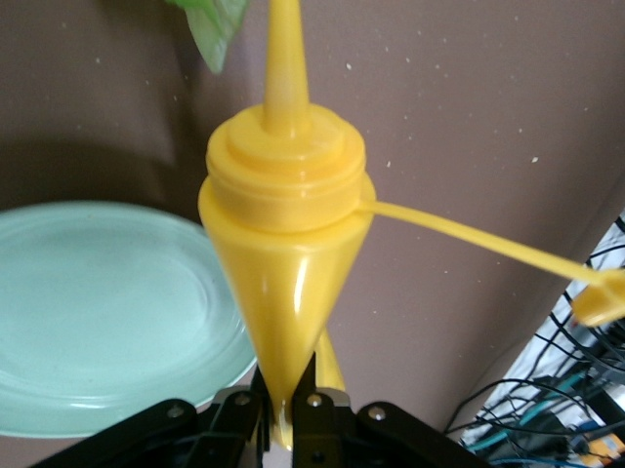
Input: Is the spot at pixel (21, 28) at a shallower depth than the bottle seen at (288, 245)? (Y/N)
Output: N
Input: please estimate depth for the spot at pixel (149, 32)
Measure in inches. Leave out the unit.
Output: 6.3
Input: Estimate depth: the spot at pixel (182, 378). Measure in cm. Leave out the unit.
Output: 29.4
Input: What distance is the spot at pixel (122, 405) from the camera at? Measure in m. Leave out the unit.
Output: 0.284
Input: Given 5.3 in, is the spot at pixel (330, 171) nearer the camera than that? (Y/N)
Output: Y
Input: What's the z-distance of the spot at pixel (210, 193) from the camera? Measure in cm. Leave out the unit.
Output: 11.6
